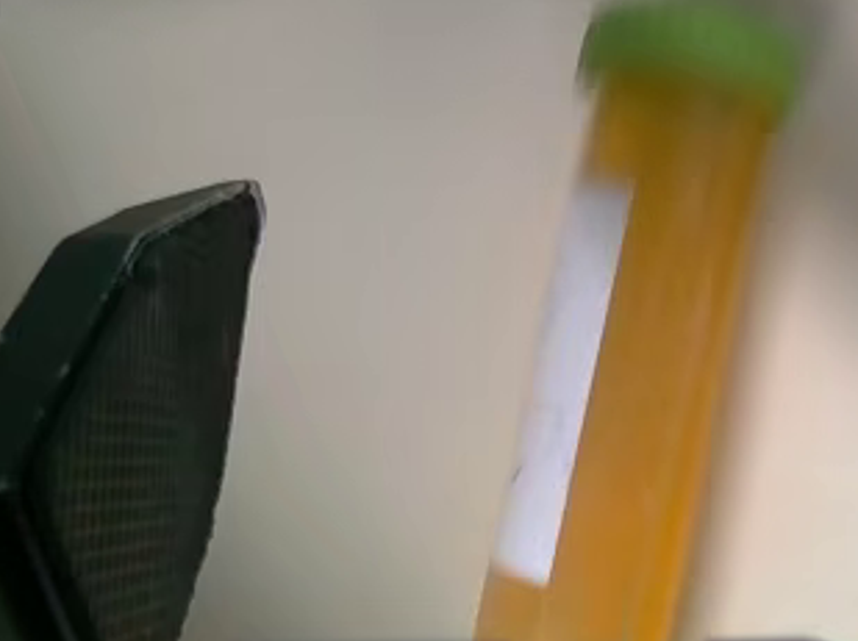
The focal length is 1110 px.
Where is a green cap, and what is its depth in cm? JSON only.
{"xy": [715, 40], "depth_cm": 16.4}
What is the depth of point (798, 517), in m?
0.163
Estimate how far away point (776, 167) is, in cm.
17.5
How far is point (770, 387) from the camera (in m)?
0.169
